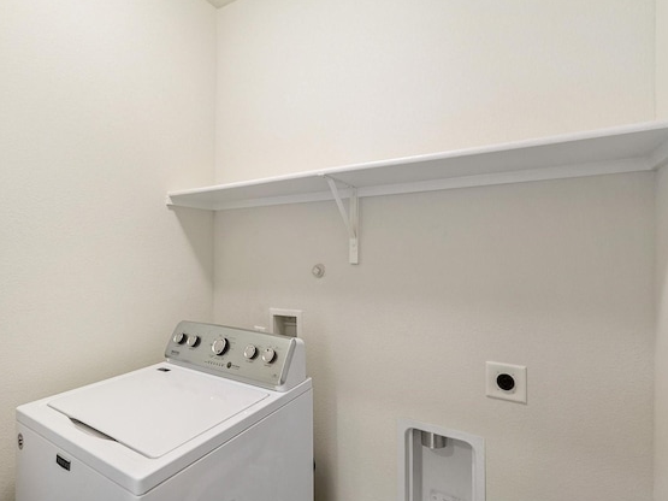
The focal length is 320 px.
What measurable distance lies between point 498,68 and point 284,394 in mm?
1376

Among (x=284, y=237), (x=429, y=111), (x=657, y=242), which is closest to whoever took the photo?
(x=657, y=242)

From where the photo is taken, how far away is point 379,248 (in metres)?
1.37

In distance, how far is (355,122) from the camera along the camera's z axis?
1.44 meters

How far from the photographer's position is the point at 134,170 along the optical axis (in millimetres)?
1428

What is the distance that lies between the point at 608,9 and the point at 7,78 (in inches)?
77.6

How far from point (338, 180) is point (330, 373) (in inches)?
34.0

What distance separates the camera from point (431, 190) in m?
1.27

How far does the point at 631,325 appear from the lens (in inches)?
38.9

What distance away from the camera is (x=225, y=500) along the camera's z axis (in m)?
0.83

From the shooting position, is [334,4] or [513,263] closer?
[513,263]

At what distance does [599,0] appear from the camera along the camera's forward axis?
3.37 feet

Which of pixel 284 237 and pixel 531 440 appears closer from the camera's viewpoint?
pixel 531 440

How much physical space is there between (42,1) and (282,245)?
4.20ft

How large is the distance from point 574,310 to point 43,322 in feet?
6.03

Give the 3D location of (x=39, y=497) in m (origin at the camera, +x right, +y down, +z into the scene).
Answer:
(-0.83, 0.70, 0.88)

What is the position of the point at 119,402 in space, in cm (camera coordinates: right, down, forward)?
(-68, 48, 99)

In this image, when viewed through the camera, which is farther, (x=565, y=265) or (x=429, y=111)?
(x=429, y=111)

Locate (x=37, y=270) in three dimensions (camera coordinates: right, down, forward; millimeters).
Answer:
(-1070, 71, 1129)

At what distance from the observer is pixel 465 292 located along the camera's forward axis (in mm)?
1207

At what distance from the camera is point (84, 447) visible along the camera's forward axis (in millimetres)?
768

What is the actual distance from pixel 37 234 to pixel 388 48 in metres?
1.54

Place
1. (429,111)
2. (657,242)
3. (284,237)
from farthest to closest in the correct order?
(284,237) → (429,111) → (657,242)
